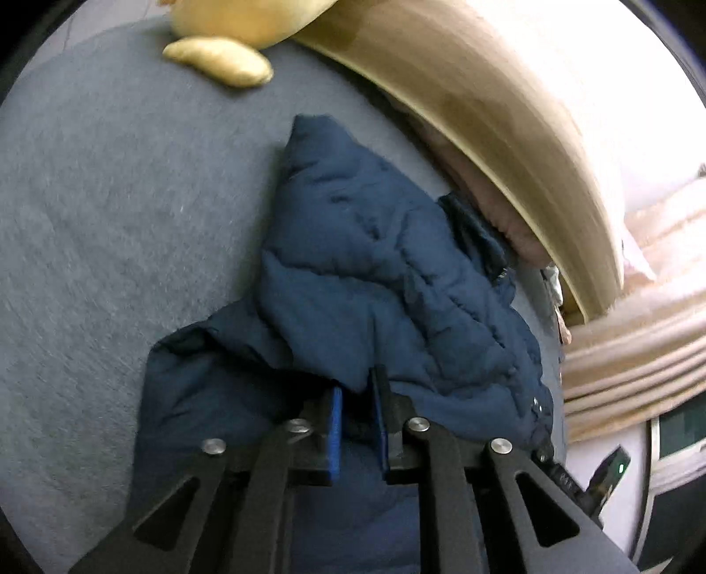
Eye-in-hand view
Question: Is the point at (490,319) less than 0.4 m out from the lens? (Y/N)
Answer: Y

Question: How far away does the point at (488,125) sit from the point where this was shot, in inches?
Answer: 14.5 in

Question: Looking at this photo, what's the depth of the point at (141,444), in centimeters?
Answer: 8.0 cm

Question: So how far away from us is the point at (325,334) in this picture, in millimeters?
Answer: 115 mm

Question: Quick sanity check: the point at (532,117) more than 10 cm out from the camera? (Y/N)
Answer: Y

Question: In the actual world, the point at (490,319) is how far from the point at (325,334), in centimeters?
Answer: 14.6 cm

